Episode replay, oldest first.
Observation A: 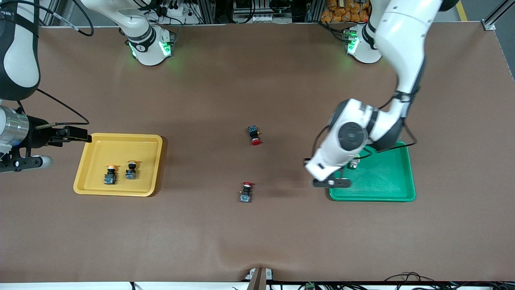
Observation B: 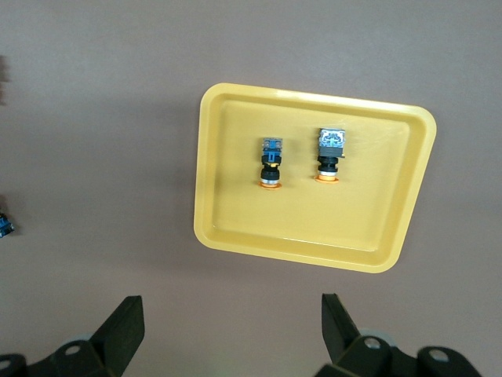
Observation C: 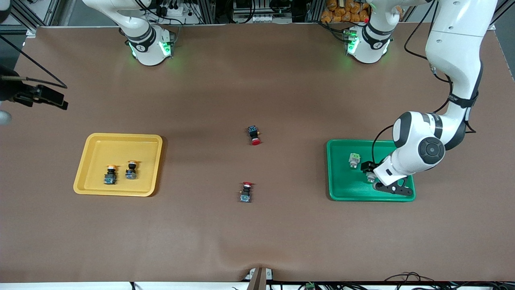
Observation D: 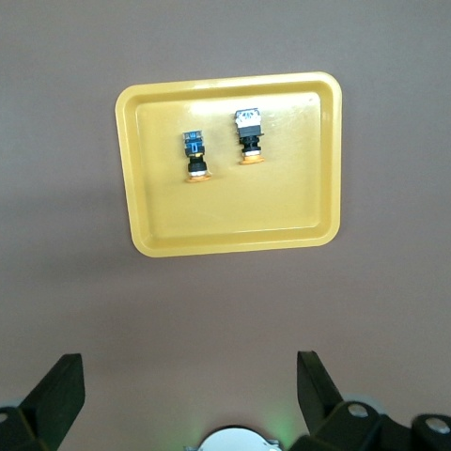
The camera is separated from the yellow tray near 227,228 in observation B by 52.3 cm.
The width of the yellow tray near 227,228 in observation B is 33.4 cm.
